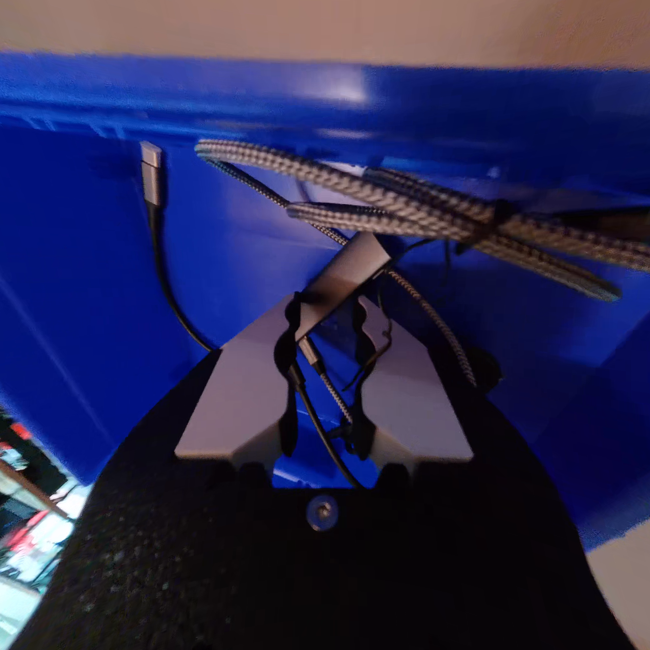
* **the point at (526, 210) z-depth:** 11.1 cm.
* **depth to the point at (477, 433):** 6.8 cm.
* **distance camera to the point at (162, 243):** 18.1 cm.
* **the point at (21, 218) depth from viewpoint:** 12.0 cm.
